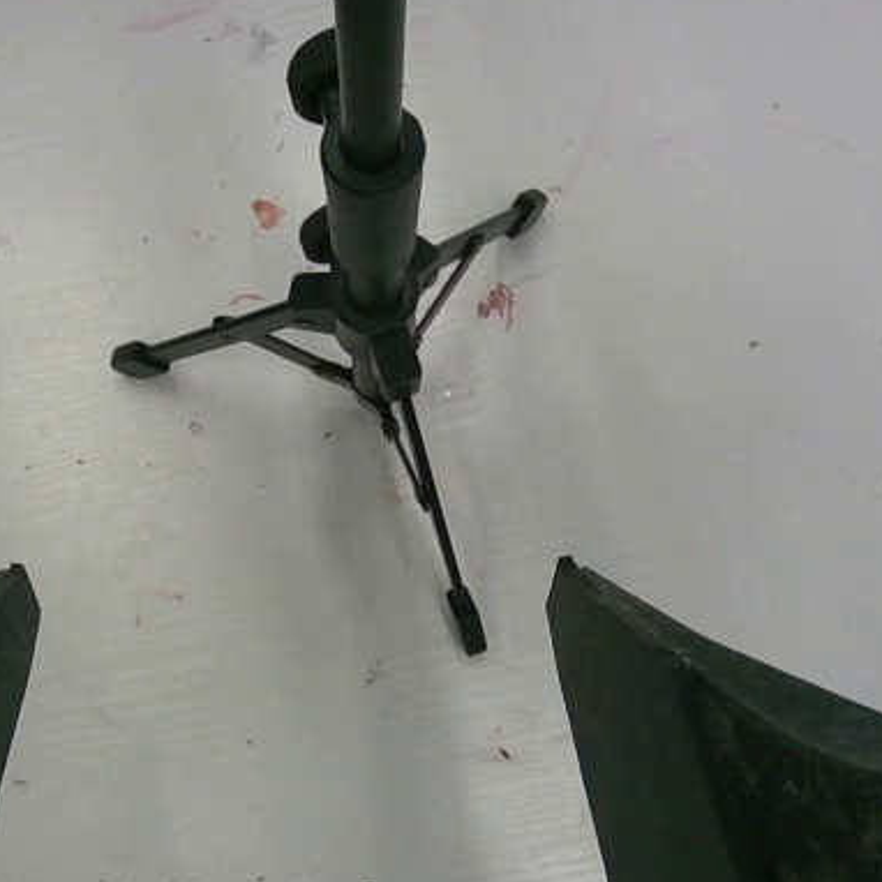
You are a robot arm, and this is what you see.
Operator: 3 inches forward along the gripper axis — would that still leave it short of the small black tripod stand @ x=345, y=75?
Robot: Nope.
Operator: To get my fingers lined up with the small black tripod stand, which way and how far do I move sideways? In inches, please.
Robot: Right: 0.4 inches.
